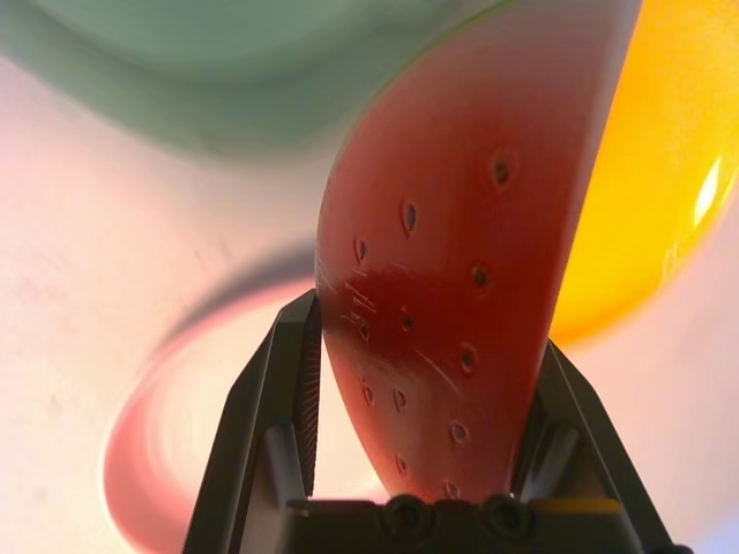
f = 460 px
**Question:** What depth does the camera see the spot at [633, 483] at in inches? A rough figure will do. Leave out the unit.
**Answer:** 3

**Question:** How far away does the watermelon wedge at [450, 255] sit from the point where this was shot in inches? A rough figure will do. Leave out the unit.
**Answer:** 3

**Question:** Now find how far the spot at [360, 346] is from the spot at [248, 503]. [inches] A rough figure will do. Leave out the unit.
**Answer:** 2

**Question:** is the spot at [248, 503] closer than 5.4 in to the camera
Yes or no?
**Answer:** Yes.

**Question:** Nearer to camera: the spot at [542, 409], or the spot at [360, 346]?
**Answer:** spot at [542, 409]

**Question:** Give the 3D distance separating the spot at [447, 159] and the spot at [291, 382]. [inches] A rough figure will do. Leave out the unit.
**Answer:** 2

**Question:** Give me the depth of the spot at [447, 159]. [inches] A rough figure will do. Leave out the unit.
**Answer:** 3

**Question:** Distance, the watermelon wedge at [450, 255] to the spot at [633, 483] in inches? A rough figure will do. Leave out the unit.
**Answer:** 2

